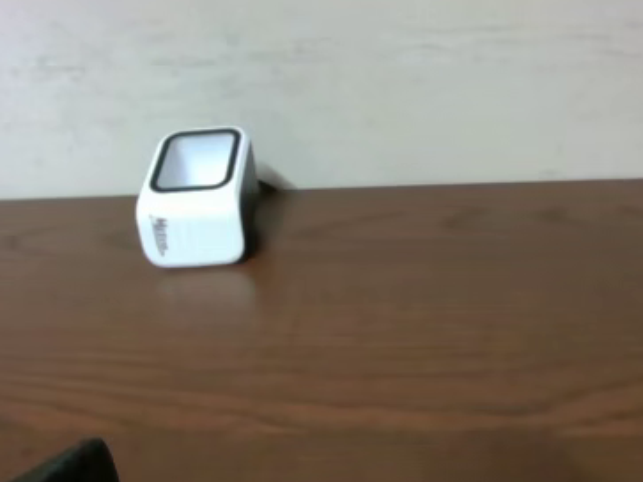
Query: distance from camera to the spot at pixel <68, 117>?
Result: About 66.0 centimeters.
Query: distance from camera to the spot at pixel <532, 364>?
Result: About 34.4 centimeters.
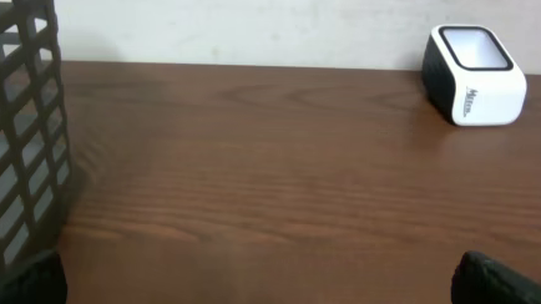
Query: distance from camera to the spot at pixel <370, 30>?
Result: About 59.2 centimeters.
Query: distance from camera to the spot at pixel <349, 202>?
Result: About 36.9 centimeters.
